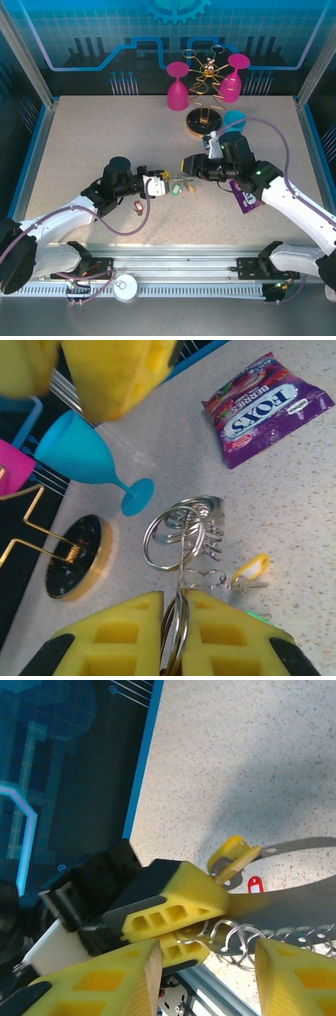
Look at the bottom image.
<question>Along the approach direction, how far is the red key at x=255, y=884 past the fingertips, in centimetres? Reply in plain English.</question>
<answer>Projected onto the approach axis, the distance from the fingertips to the red key at x=255, y=884 comes to 24.1 cm.</answer>
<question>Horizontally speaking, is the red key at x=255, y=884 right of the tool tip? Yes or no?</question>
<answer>yes</answer>
